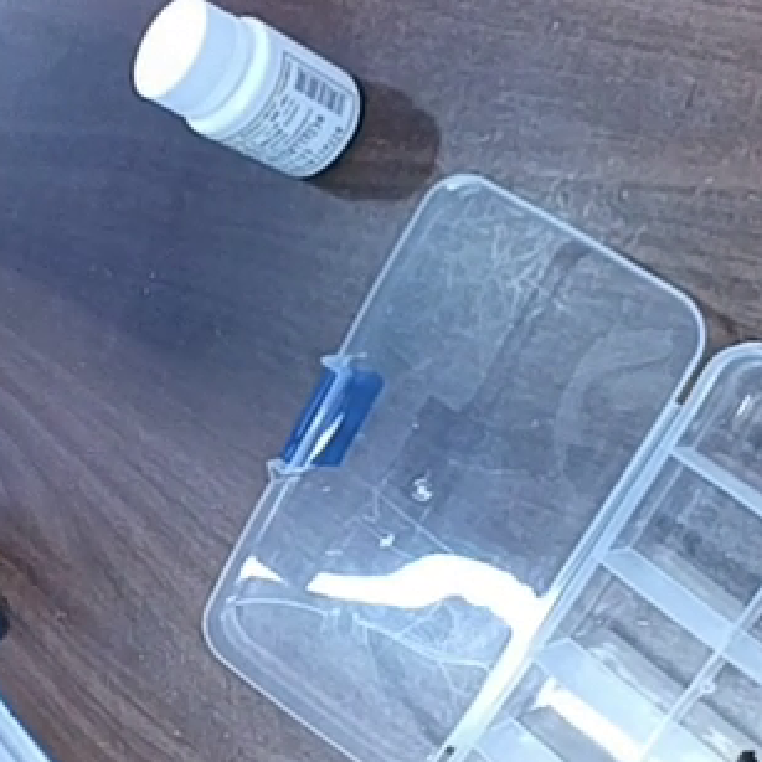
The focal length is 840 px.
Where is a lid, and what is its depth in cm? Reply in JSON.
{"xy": [502, 378], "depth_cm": 19.7}
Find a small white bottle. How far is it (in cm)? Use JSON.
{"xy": [254, 93], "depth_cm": 19.8}
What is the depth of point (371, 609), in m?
0.21
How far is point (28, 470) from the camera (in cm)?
29.9
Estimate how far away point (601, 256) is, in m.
0.19
